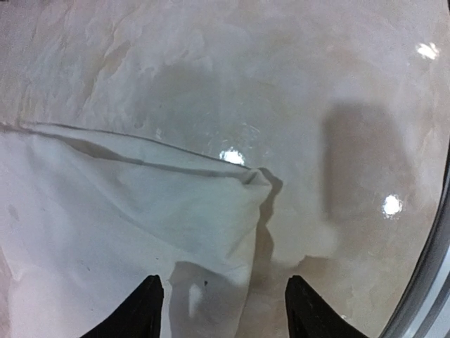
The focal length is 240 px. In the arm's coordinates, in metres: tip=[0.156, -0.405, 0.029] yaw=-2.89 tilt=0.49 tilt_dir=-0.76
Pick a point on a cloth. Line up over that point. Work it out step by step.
Cloth: at (105, 210)
Going straight down, the gripper lands at: (235, 269)
Offset right in the picture ~ -0.081 m
Offset up in the picture ~ 0.023 m
Picture right, in the arm's axes = (cos(yaw), sin(yaw)) = (cos(-2.89), sin(-2.89)) = (-0.969, -0.249)
Picture up, in the arm's axes = (-sin(yaw), cos(yaw)) = (0.249, -0.969)
Move = offset right * picture right + offset up * picture up = -0.081 * (-0.969, -0.249) + 0.023 * (0.249, -0.969) = (0.084, -0.002) m
New position = tip + move = (0.156, -0.405) + (0.084, -0.002) = (0.240, -0.407) m
Length of the move = sqrt(0.084**2 + (-0.002)**2) = 0.084 m
Already lined up (within 0.02 m)? 0.084 >= 0.02, so no
